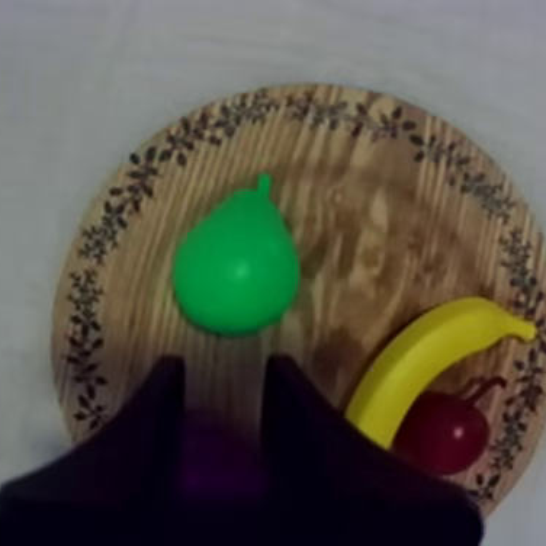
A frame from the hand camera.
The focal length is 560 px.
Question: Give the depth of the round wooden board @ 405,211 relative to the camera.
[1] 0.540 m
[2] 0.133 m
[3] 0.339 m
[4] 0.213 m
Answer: 3

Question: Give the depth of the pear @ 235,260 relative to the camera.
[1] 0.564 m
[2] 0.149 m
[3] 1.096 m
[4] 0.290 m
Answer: 4

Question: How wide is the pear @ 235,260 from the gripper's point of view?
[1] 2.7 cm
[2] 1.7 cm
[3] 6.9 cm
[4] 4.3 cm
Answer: 3

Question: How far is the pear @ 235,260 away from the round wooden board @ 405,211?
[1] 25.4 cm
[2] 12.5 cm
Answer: 2

